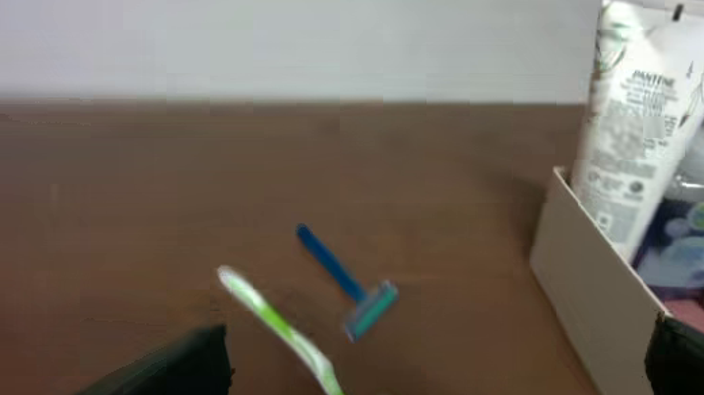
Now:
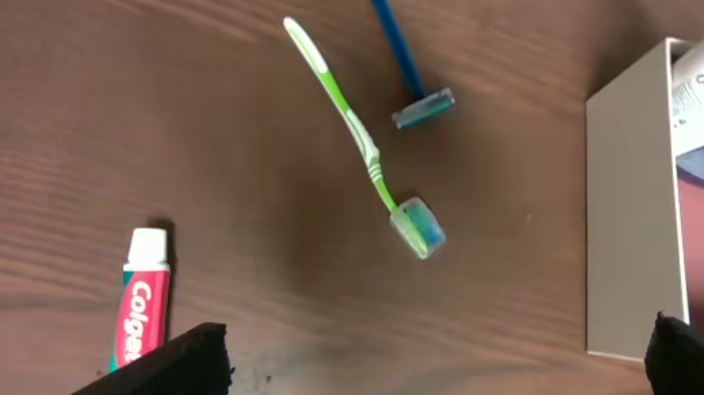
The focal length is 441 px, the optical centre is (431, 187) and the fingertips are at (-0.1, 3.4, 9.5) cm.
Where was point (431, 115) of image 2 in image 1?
[378, 312]
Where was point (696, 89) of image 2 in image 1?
[594, 186]
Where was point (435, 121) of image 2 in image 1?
[386, 318]
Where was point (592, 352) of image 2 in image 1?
out of view
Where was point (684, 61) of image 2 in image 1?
[574, 174]
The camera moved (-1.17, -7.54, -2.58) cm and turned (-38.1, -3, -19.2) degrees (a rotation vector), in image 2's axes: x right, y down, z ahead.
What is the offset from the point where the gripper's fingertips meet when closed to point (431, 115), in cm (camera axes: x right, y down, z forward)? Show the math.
In image 1: (378, 312)
Lens distortion: small
Without the rotation = (378, 312) rotated by (38.1, 3, 19.2) degrees = (412, -10)
Parallax in y = -10 - 115 = -125 px
Pixels from centre = -10 - 187 = -197 px
Depth = (focal length × move down - pixels from centre × move ahead) / parallax = (441 × (-7.54) - (-197) × (-2.58)) / (-125) = (-3325.14 - 508.26) / (-125) = -3833.4 / (-125) = 30.7 cm
Right of the camera = (x - centre x) × depth / focal length = (431 - 431) × 30.7 / 441 = 0.0 cm
Down from the camera = (y - centre y) × depth / focal length = (115 - 187) × 30.7 / 441 = -5.0 cm
Offset = (right, down, depth) - fingertips = (0.0, -5.0, 30.7) - (-0.1, 3.4, 9.5) = (0.1, -8.4, 21.2) cm
Between the fingers? no
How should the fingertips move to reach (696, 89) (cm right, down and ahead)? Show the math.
In image 1: (594, 186)
Lens distortion: small
Without the rotation = (594, 186) rotated by (38.1, 3, 19.2) degrees = (706, -75)
Parallax in y = -75 - 89 = -164 px
Pixels from centre = -75 - 187 = -262 px
Depth = (focal length × move down - pixels from centre × move ahead) / parallax = (441 × (-7.54) - (-262) × (-2.58)) / (-164) = (-3325.14 - 675.96) / (-164) = -4001.1 / (-164) = 24.4 cm
Right of the camera ≈ 14.8 cm
Down from the camera ≈ -5.5 cm
Offset = (right, down, depth) - fingertips = (14.8, -5.5, 24.4) - (-0.1, 3.4, 9.5) = (14.9, -8.9, 14.9) cm
Between the fingers? no
